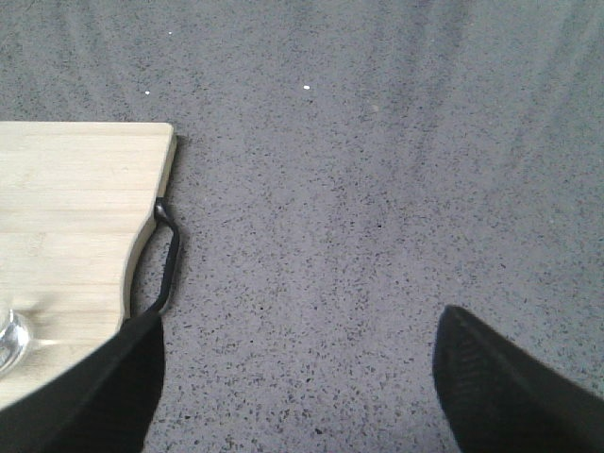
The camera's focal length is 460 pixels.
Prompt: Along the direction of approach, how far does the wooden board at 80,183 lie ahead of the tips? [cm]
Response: 23.7 centimeters

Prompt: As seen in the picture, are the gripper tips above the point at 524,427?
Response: Yes

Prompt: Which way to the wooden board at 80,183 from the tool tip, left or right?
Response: Left

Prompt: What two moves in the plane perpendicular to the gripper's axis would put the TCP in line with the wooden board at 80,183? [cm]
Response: 16.4 centimeters left and 2.8 centimeters down

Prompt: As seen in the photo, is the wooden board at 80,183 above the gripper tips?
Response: Yes

